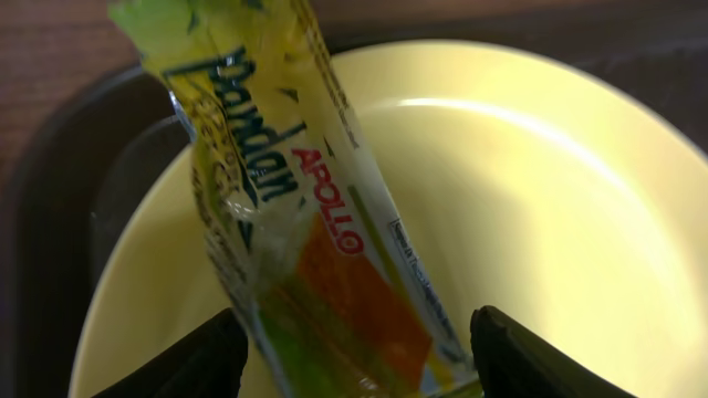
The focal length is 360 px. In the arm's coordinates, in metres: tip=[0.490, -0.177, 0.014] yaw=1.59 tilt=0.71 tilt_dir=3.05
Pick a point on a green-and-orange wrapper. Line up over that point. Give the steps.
Green-and-orange wrapper: at (340, 313)
Spot straight below the gripper: (353, 327)
Offset right in the image ≈ -0.004 m
Offset up in the image ≈ 0.004 m
Image right, in the arm's axes = (cos(yaw), sin(yaw)) = (cos(1.59), sin(1.59)) = (-0.019, 1.000)
Image up, in the arm's axes = (-sin(yaw), cos(yaw)) = (-1.000, -0.019)
Move = offset right × image right + offset up × image up = -0.004 × (-0.019, 1.000) + 0.004 × (-1.000, -0.019) = (-0.004, -0.004) m
New position = tip + move = (0.490, -0.177) + (-0.004, -0.004) = (0.486, -0.181) m
Length of the move = √((-0.004)² + (-0.004)²) = 0.006 m
Already lined up (within 0.02 m)? 0.006 < 0.02, so yes
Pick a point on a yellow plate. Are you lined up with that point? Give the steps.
Yellow plate: at (547, 180)
Spot straight below the gripper: (353, 327)
Offset right in the image ≈ 0.062 m
Offset up in the image ≈ 0.044 m
Image right, in the arm's axes = (cos(yaw), sin(yaw)) = (cos(1.59), sin(1.59)) = (-0.019, 1.000)
Image up, in the arm's axes = (-sin(yaw), cos(yaw)) = (-1.000, -0.019)
Move = offset right × image right + offset up × image up = 0.062 × (-0.019, 1.000) + 0.044 × (-1.000, -0.019) = (-0.045, 0.061) m
New position = tip + move = (0.490, -0.177) + (-0.045, 0.061) = (0.445, -0.116) m
Length of the move = √((-0.045)² + 0.061²) = 0.076 m
Lined up (within 0.02 m)? 0.076 ≥ 0.02, so no
